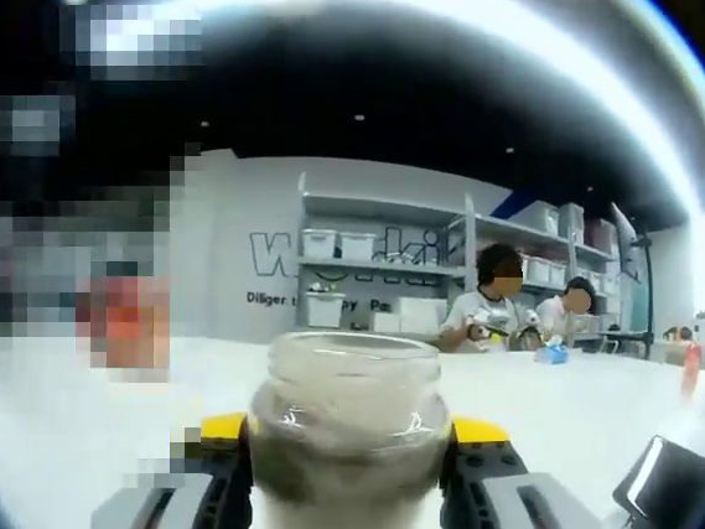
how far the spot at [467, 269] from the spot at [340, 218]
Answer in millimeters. It's about 1325 millimeters.
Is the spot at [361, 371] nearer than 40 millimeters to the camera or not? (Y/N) N
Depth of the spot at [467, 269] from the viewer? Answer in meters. Roughly 2.04 meters.
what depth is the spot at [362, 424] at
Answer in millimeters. Approximately 64 millimeters.
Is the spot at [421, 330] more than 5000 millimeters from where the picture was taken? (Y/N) N
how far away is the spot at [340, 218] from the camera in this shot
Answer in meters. I'd estimate 2.63 meters.
